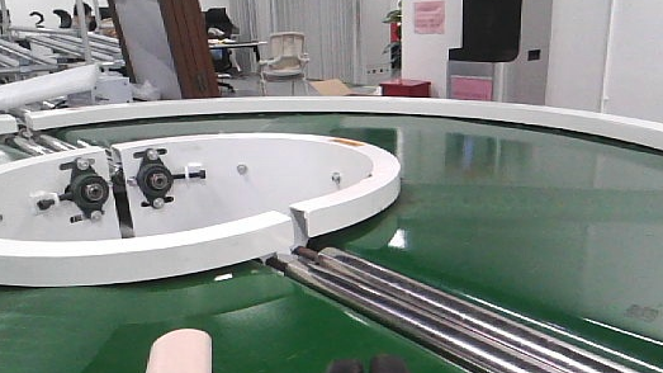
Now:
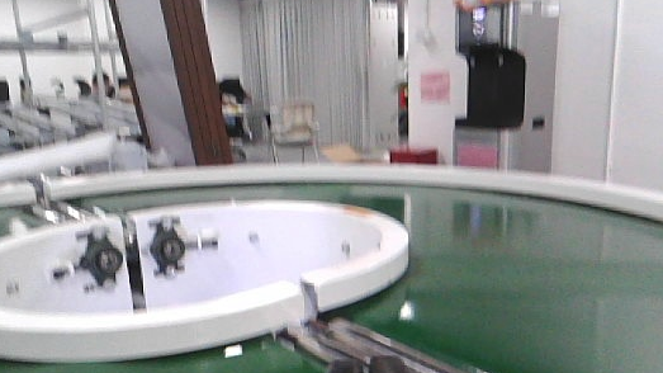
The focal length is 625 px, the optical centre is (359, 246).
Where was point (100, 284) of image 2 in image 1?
[87, 214]
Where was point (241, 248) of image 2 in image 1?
[230, 178]
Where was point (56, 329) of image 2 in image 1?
[41, 254]
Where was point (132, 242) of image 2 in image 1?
[118, 173]
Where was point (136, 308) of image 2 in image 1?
[124, 237]
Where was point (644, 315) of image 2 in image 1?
[635, 239]
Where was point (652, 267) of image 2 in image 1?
[644, 193]
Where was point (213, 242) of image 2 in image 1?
[201, 174]
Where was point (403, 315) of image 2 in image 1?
[394, 242]
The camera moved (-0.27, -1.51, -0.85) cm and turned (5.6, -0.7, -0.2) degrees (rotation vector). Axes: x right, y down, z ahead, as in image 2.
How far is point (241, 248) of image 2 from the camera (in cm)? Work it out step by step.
Match in image 1: (230, 178)
Lens distortion: small
With the camera's turn undone = (230, 178) rotated by (-5.6, 0.7, 0.2) degrees = (239, 239)
Disparity in y = 239 - 248 = -9 px, too small to triangulate
Depth ~ 117.9 cm
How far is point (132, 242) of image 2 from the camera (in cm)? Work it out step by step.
Match in image 1: (118, 173)
Lens distortion: small
With the camera's turn undone = (118, 173) rotated by (-5.6, 0.7, 0.2) degrees = (128, 234)
Disparity in y = 234 - 242 = -8 px, too small to triangulate
Depth ~ 109.8 cm
